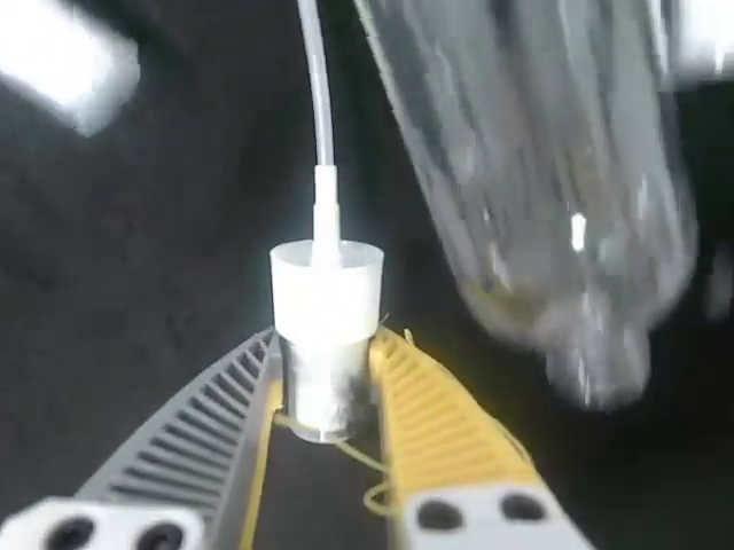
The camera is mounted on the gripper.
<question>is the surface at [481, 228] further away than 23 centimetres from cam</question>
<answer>No</answer>
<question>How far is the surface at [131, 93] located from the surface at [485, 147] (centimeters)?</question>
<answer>Roughly 9.4 centimetres.</answer>
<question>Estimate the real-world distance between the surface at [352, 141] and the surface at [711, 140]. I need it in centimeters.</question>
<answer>They're about 8.8 centimetres apart.</answer>
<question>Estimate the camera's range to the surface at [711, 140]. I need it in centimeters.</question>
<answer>I'd say 12.5 centimetres.</answer>
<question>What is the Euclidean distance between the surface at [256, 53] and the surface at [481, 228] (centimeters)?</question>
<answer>Approximately 7.4 centimetres.</answer>
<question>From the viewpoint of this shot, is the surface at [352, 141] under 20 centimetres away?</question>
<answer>Yes</answer>
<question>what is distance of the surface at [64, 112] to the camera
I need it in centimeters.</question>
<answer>About 14.0 centimetres.</answer>
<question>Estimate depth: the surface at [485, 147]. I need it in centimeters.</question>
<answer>I'd say 13.2 centimetres.</answer>
